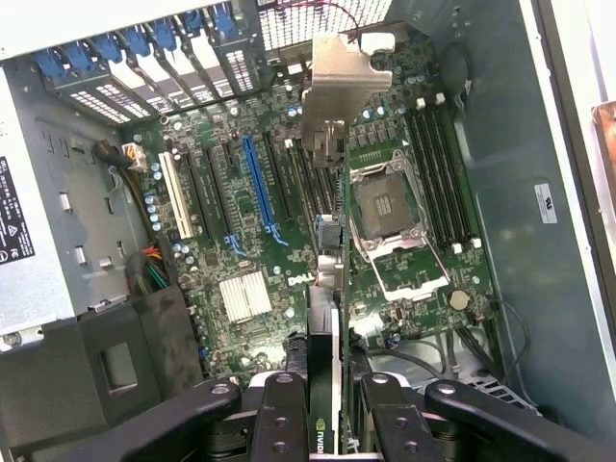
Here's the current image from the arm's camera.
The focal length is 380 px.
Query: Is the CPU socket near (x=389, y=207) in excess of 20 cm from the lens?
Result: Yes.
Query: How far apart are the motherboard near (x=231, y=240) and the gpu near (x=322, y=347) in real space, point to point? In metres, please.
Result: My estimate is 0.254 m.
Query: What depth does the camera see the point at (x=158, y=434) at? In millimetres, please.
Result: That's 79 mm.
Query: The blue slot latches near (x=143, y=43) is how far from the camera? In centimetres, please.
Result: 25.7 cm.
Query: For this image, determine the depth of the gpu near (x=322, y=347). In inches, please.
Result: It's about 5.1 in away.
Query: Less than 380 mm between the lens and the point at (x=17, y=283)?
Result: Yes.
